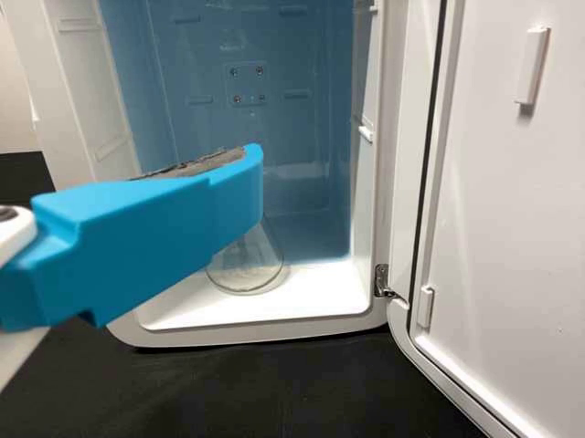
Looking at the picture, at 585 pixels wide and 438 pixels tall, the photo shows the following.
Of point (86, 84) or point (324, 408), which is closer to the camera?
point (86, 84)

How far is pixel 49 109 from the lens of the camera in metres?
0.26

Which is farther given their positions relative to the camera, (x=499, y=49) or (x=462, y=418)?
(x=462, y=418)

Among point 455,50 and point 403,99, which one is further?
point 403,99

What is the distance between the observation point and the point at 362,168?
0.35 metres

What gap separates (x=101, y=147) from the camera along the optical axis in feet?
0.96

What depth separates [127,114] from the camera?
0.35 meters

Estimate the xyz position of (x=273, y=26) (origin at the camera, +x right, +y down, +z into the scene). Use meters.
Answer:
(-0.017, -0.214, 0.444)

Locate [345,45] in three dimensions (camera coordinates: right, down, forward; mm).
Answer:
(60, -183, 418)

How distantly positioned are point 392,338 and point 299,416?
0.12 m

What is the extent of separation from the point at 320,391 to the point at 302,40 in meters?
0.37

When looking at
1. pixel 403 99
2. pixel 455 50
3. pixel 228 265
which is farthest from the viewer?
pixel 228 265

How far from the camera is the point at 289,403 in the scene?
0.33 meters

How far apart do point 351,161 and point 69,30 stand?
0.833ft

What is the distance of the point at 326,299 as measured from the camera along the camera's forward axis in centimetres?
39.1

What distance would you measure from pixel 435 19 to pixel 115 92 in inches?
9.54

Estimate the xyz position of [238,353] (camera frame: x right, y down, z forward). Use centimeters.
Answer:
(-4.8, 12.7, 37.8)

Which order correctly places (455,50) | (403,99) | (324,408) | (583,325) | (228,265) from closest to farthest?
(583,325)
(455,50)
(403,99)
(324,408)
(228,265)

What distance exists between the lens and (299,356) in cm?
36.9

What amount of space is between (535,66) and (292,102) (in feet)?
1.04

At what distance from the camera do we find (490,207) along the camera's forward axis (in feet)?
0.78

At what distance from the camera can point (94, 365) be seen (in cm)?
37.9

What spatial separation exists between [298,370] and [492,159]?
0.24 m
